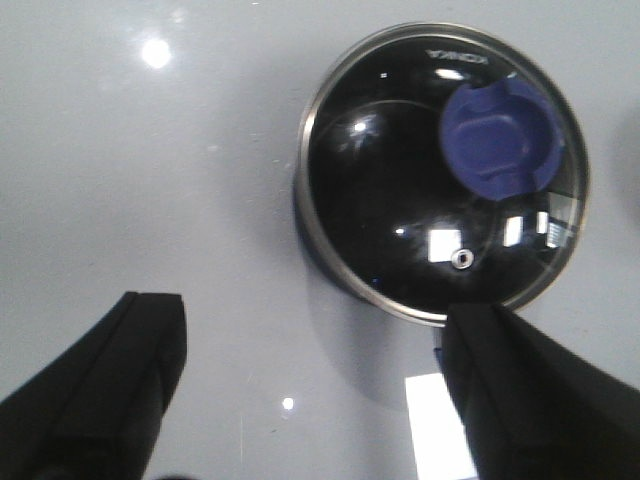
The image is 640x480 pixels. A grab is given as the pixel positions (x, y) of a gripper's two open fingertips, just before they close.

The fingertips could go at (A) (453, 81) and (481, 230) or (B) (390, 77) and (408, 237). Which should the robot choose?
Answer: A

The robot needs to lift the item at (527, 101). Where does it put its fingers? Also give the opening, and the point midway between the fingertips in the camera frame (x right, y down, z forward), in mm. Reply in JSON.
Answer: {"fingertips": [[429, 87], [512, 223]], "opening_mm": 82, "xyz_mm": [77, -32, 253]}

